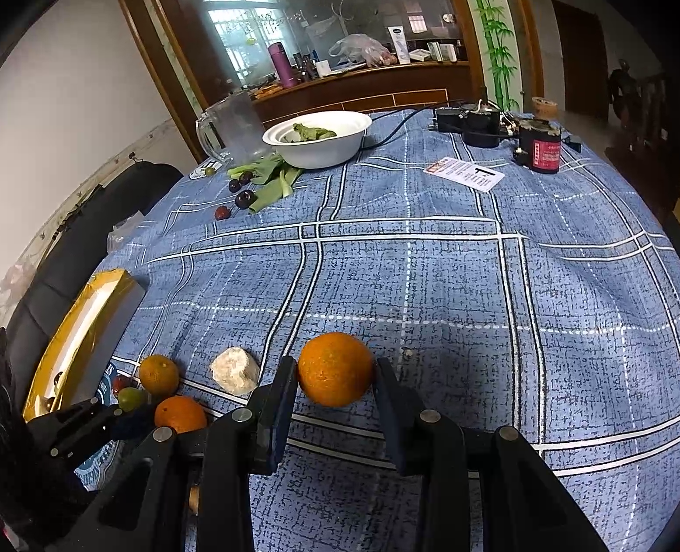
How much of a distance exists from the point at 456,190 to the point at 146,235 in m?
0.494

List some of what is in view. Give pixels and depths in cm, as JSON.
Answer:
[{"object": "bench", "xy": [467, 277], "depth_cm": 17.0}]

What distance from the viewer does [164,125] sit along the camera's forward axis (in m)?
1.248

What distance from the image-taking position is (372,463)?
0.355 feet

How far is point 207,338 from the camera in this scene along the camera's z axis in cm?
19.5

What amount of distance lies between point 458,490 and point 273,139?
0.396 m

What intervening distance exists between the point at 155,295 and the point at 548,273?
1.266ft

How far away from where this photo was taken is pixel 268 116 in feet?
3.292

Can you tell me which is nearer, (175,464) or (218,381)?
(175,464)

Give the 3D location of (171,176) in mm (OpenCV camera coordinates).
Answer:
(-901, -558, 1175)

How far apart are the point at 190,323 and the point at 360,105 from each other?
991mm

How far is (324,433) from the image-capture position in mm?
125

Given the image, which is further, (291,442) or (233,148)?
(233,148)

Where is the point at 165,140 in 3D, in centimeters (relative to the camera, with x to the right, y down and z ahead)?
(-109.5, -89.4, 128.5)

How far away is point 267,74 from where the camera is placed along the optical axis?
1.051 metres

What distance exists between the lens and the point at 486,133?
288 mm

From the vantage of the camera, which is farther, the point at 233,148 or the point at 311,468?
the point at 233,148

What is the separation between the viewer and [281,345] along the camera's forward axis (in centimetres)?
17.2
